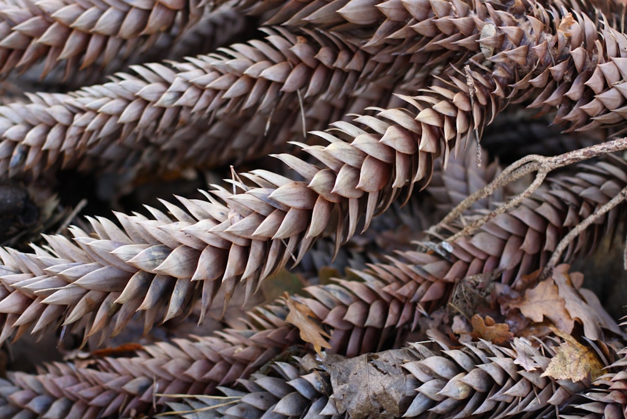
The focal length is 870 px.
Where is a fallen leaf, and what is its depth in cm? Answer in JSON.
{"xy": [582, 305], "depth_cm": 55.6}
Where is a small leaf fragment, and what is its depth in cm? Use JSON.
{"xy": [306, 323], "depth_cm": 54.6}
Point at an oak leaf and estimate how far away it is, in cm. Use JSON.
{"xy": [545, 305], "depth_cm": 54.1}
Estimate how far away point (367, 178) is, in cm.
50.2
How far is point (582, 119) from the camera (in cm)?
53.1
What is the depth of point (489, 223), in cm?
57.9
